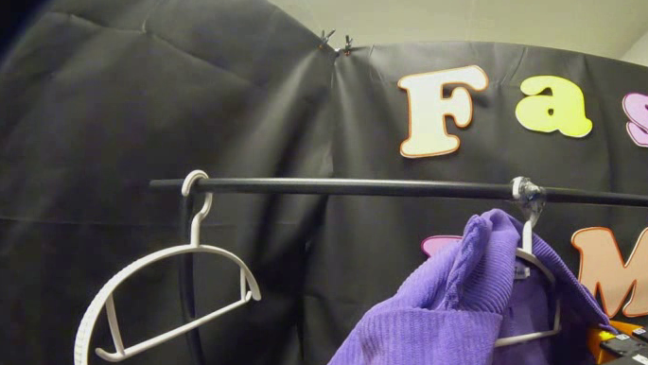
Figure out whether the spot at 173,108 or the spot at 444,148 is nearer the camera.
The spot at 173,108
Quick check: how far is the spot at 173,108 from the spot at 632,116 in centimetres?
Roughly 114.8 centimetres
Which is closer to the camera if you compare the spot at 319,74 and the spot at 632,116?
The spot at 632,116
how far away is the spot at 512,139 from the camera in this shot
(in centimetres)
Roughly 67.0 centimetres
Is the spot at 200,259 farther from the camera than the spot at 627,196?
Yes
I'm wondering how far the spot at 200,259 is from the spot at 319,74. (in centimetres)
Roughly 72.8 centimetres
